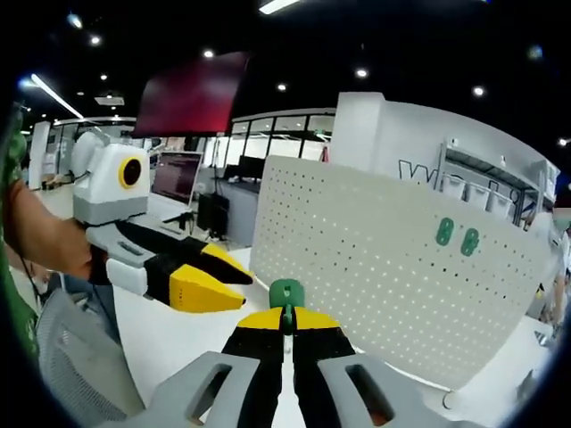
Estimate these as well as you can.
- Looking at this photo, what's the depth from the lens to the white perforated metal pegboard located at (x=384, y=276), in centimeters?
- Roughly 30.3 centimeters.
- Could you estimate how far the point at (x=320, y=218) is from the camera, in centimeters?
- Roughly 39.0 centimeters from the viewpoint.
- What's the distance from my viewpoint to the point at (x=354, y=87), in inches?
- Around 96.7 inches.
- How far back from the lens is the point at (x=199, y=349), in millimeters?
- The point at (x=199, y=349) sits about 274 millimeters away.
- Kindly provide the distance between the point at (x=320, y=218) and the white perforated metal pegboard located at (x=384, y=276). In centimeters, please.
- It comes to 17.5 centimeters.
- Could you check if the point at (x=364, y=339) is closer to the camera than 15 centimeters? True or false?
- false
